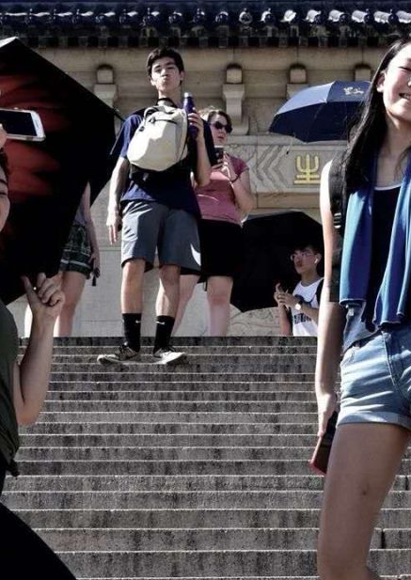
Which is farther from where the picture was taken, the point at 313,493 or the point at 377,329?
the point at 313,493

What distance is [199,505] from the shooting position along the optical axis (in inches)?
323

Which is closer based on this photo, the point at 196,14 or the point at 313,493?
the point at 313,493

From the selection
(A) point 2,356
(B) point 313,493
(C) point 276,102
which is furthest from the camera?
(C) point 276,102

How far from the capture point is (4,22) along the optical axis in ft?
60.7

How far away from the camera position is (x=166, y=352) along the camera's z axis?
11419mm

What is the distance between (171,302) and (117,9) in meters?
8.43

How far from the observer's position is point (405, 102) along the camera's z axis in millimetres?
5500

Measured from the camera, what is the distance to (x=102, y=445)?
30.8 feet

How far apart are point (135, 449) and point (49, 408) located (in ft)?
3.77

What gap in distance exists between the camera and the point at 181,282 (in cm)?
1184

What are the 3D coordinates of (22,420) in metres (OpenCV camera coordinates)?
(-0.45, 0.32, 5.10)

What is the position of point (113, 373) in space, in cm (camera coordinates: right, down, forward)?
(-50, 45, 1112)

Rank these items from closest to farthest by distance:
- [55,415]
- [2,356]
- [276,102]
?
[2,356] < [55,415] < [276,102]

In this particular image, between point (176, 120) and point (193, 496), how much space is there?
3268 mm

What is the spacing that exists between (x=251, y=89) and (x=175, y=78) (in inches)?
307

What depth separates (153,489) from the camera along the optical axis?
8.57 m

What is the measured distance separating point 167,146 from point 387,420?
19.3 ft

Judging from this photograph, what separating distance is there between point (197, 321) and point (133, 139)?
24.7ft

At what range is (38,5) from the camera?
2007 centimetres

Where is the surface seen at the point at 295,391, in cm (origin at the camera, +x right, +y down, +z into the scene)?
(47, 52, 1065)

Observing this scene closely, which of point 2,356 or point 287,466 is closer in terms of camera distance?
point 2,356

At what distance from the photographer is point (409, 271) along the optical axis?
5.27m
